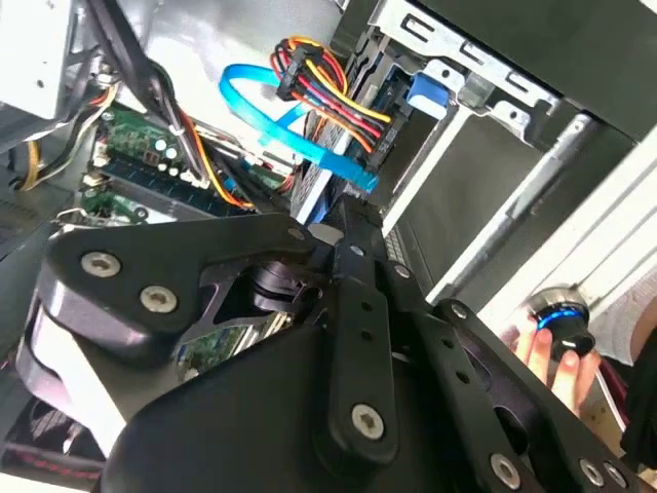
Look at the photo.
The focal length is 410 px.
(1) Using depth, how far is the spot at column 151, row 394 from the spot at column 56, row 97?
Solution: 150 millimetres
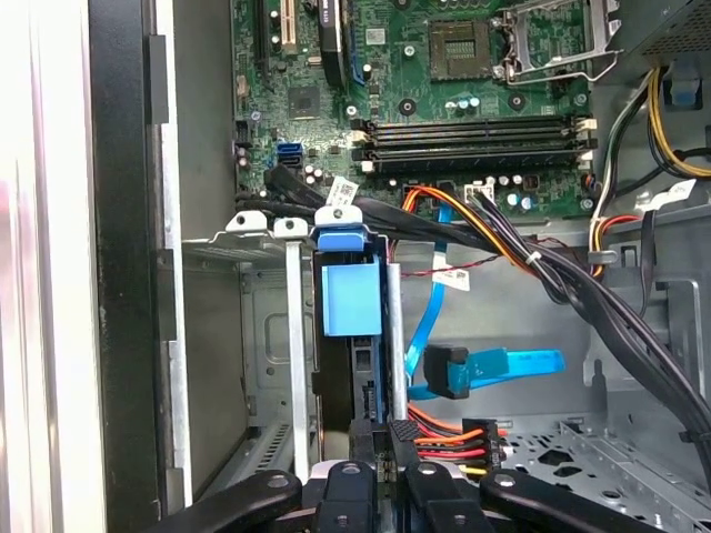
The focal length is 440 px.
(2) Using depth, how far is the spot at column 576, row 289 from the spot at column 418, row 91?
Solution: 168 millimetres
